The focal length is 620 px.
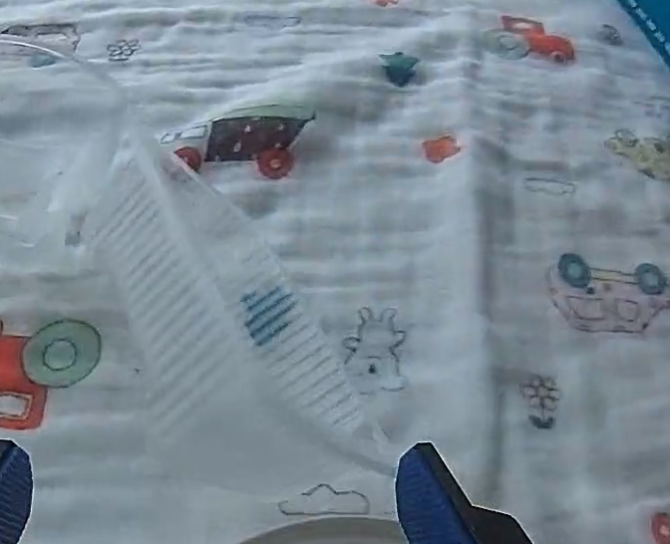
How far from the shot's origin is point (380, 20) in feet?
0.80

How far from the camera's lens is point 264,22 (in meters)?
0.23

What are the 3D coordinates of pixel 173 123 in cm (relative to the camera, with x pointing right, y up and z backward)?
(-5.3, 5.1, -20.0)

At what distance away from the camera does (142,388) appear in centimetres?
15.2

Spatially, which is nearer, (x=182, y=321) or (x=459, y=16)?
(x=182, y=321)

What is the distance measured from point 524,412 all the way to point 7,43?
0.767ft

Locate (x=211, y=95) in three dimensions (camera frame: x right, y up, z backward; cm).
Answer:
(-4.2, 6.3, -20.9)

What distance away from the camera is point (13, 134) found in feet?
0.62

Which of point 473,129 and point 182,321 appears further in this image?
point 473,129

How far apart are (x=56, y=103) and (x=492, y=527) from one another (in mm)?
195

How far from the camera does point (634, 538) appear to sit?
0.15 meters

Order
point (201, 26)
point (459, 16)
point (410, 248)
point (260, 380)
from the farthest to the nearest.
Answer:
1. point (459, 16)
2. point (201, 26)
3. point (410, 248)
4. point (260, 380)

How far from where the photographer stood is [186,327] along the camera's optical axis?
163 millimetres

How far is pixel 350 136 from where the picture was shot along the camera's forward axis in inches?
8.11

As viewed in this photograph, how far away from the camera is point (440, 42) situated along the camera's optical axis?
241mm

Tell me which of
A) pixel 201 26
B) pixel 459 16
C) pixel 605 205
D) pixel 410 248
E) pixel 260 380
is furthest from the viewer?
pixel 459 16

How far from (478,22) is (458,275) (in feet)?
0.44

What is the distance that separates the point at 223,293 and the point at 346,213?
4.6 cm

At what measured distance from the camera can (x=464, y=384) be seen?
16.4 cm

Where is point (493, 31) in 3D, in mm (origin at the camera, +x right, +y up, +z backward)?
(73, 105, -253)

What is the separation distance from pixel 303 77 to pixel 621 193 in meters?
0.13

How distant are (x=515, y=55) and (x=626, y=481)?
0.571 feet

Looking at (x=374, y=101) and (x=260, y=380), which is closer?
(x=260, y=380)
